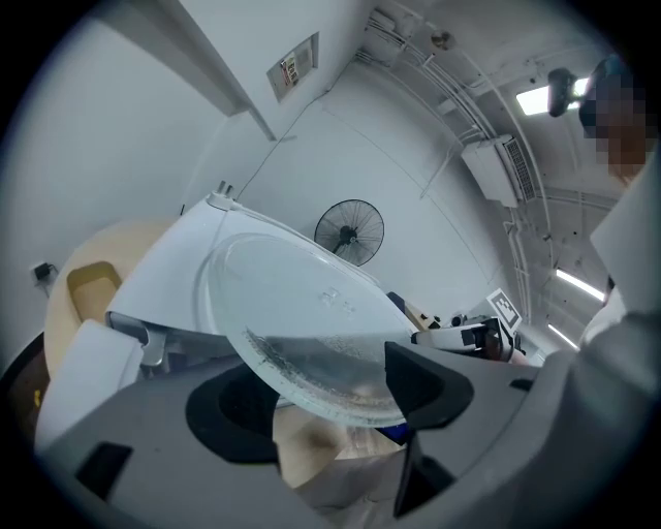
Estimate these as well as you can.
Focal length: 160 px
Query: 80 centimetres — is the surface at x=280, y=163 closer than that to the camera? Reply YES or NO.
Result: NO
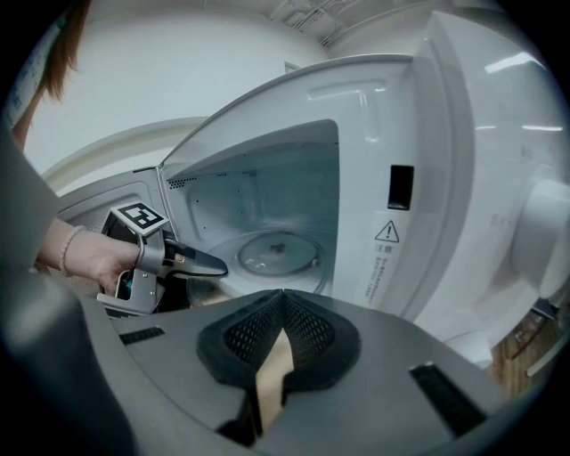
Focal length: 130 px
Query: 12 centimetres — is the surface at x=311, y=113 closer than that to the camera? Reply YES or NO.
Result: YES
